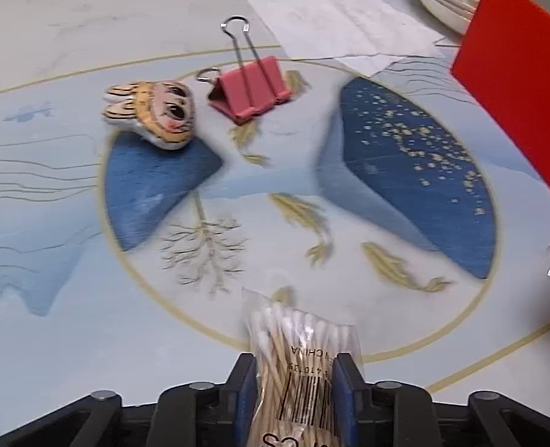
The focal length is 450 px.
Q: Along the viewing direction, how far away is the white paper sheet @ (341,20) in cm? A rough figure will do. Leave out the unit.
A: 41
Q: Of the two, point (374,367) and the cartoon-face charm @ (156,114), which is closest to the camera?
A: point (374,367)
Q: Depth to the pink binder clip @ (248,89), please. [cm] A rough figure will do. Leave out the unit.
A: 29
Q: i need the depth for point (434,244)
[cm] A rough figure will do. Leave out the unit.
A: 25
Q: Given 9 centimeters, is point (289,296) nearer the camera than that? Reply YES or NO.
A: NO
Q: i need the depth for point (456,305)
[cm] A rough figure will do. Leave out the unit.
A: 22
